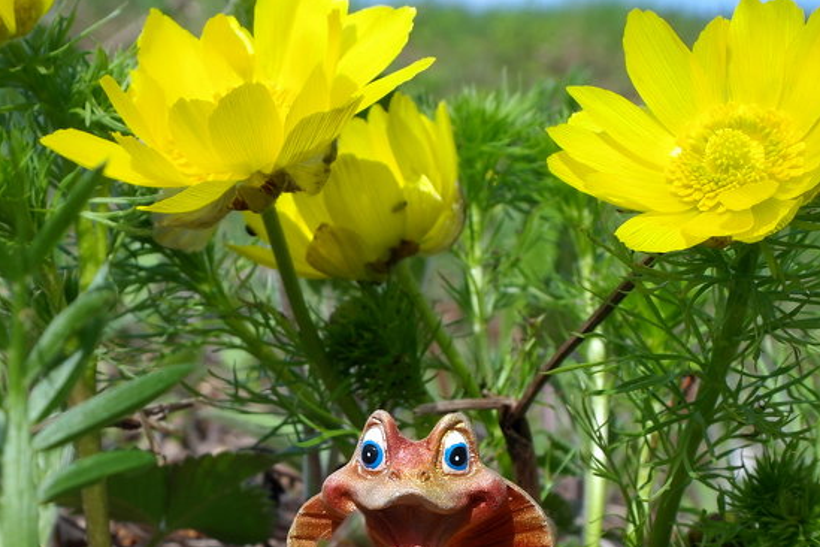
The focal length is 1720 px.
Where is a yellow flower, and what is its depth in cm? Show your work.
Pixel: (248, 96)
Edge pixels: (75, 162), (412, 15)
Size in the image = √((412 - 75)² + (162 - 15)²) = 368 px
Physical size ≈ 6.2 cm
Depth = focal length × physical size / size in the image = 1720 × 6.2 / 368 = 29.0 cm
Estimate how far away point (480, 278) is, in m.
0.38
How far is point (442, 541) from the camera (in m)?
0.28
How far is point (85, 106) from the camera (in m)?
0.33
